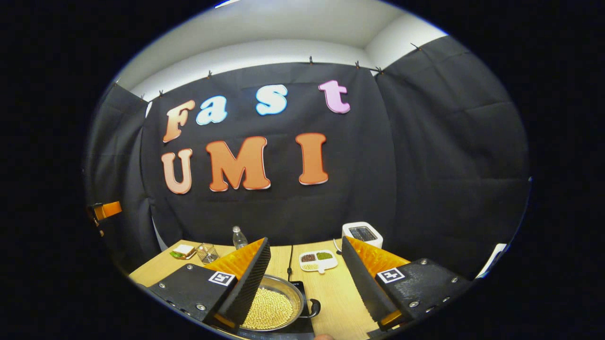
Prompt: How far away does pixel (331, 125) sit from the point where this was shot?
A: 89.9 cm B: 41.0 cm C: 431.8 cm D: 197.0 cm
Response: A

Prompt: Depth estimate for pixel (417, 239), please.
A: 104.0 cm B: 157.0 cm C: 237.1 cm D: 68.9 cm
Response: D

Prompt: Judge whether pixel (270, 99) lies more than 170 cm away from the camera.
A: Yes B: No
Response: B

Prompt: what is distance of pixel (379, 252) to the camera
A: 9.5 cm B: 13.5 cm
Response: A

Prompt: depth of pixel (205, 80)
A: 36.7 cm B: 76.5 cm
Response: B

